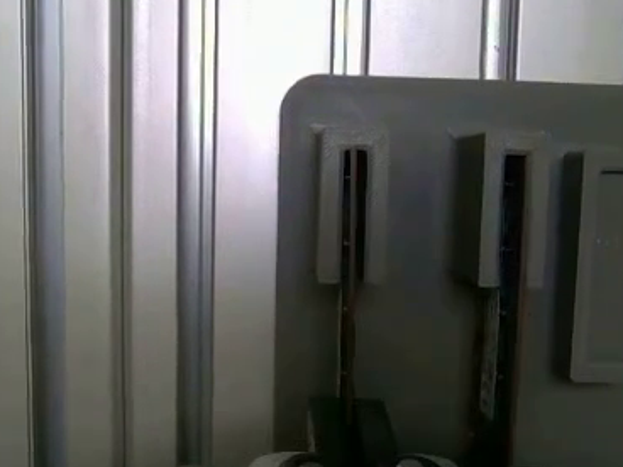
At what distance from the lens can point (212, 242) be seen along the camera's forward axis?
0.174m

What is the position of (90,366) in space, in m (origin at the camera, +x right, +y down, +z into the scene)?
(-0.059, 0.035, 0.175)

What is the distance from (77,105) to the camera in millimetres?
170

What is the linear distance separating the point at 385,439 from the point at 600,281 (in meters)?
0.069

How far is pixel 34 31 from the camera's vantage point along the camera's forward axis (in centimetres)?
16.7

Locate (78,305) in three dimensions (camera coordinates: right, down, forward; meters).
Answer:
(-0.061, 0.019, 0.174)

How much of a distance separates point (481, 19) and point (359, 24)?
3.2 centimetres

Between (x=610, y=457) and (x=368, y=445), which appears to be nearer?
(x=368, y=445)

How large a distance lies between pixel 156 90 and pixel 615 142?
11.6cm

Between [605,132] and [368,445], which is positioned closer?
[368,445]

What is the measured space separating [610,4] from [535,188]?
6.3cm

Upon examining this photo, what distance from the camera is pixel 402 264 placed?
0.550 ft

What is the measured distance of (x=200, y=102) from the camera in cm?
17.1

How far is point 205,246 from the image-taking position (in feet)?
0.573

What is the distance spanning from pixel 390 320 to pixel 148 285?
63mm

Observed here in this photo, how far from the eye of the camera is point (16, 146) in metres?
0.170

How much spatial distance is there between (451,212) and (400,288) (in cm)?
2.3

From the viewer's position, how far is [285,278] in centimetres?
16.9

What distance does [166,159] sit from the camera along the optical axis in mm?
172

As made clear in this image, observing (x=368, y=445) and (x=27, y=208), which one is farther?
(x=27, y=208)

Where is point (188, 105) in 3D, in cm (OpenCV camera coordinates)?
(-3.1, -3.3, 17.1)
